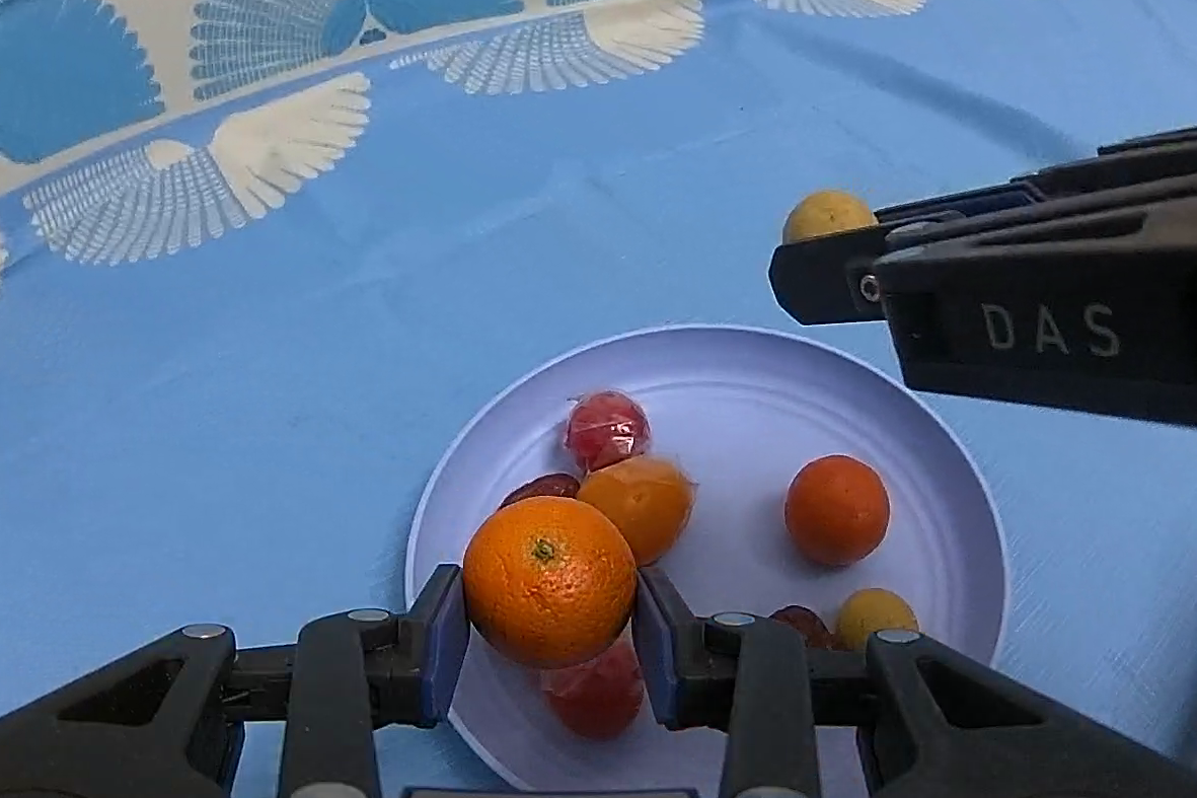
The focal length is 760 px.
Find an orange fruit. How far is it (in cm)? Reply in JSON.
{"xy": [545, 567], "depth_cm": 13.8}
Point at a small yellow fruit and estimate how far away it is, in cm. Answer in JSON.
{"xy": [872, 608], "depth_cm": 21.2}
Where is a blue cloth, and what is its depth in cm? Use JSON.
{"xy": [162, 439], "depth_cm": 32.2}
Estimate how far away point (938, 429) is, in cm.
25.3
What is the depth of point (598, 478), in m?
0.25
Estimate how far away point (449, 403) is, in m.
0.32
